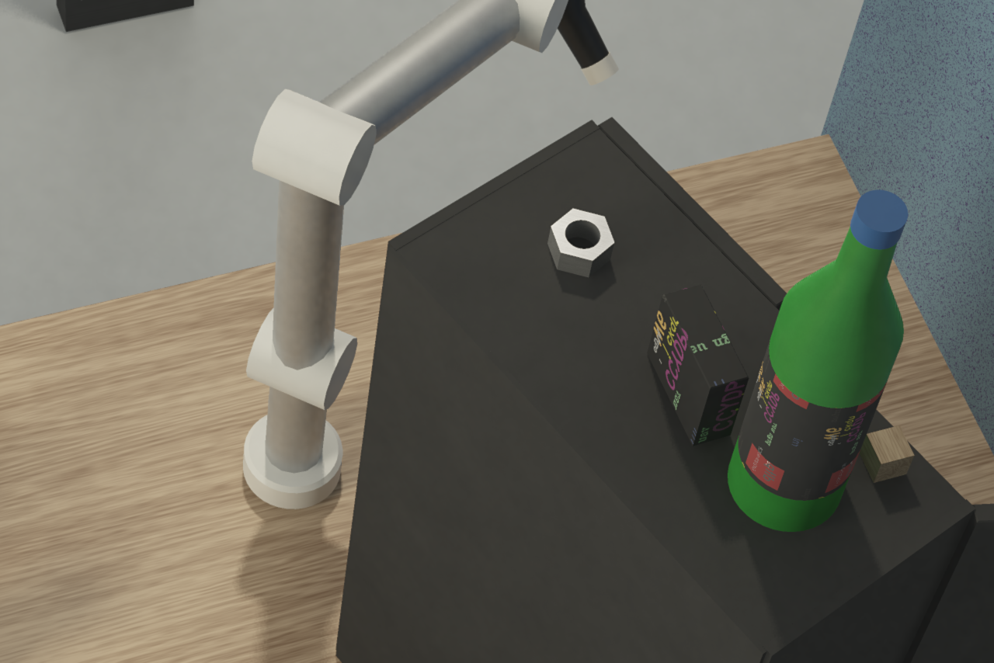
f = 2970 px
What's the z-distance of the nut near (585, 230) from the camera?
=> Around 2.0 m.
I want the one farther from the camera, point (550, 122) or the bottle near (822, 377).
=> Point (550, 122) is the more distant one.
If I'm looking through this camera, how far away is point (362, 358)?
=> Somewhere near 2.7 m.
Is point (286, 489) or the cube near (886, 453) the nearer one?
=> The closer one is the cube near (886, 453).
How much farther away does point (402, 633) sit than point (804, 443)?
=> by 0.5 m
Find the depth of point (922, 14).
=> Point (922, 14) sits about 2.6 m away.
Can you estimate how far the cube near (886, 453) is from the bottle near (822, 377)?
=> I'd say 0.2 m.
